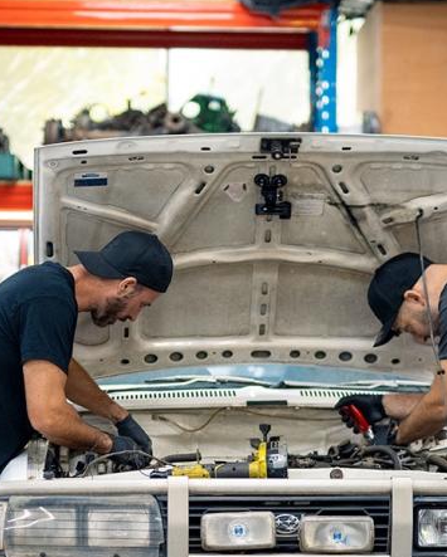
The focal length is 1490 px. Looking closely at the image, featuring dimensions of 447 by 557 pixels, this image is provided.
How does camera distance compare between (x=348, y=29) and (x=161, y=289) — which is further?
(x=348, y=29)

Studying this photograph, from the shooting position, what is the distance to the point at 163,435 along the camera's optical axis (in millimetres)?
4824

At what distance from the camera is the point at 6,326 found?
3757mm

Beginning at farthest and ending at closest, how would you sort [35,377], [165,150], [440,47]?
[440,47], [165,150], [35,377]

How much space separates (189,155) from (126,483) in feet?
4.24

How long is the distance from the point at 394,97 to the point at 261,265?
3.43 metres

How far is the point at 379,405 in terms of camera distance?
174 inches

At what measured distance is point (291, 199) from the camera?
4592mm

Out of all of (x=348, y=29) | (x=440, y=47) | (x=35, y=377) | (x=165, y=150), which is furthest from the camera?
(x=348, y=29)

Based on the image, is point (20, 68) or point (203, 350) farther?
point (20, 68)

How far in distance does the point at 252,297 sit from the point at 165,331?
0.31m

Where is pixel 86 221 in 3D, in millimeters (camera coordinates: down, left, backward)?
(-171, 418, -4570)

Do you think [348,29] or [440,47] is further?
[348,29]

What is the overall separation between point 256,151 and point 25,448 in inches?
43.7

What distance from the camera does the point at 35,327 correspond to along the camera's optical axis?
145 inches

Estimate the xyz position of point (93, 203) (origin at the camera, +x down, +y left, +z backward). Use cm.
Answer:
(-23, 39, -453)

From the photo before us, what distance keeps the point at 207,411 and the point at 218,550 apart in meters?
1.41

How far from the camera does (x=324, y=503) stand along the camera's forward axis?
11.3ft

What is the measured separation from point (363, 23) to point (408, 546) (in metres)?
5.67

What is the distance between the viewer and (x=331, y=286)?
4.88 m

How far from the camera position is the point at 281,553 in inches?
134

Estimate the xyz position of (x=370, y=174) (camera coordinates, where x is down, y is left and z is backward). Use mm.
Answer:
(-311, -441, -4470)

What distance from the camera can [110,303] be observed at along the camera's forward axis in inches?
158
